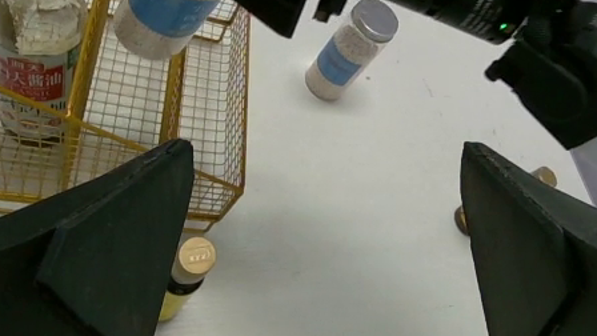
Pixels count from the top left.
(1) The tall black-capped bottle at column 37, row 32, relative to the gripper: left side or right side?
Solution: left
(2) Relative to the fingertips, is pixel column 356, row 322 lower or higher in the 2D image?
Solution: lower
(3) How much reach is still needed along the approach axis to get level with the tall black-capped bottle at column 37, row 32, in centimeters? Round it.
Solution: 17
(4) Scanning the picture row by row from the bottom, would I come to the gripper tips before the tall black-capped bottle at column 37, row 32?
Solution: yes
